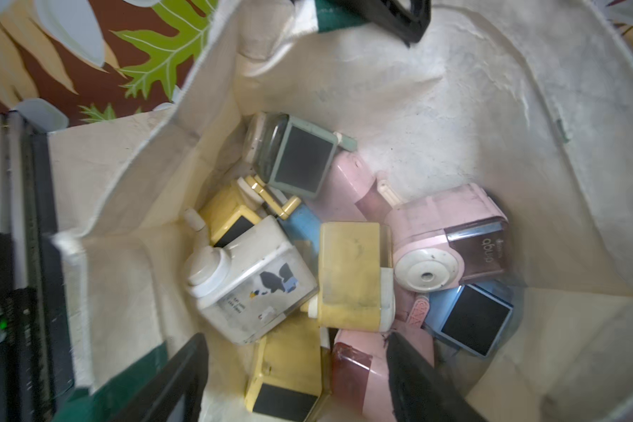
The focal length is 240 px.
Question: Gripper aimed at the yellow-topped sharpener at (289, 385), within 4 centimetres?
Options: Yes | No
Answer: No

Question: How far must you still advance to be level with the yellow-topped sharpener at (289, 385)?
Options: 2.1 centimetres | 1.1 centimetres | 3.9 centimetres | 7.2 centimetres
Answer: 3.9 centimetres

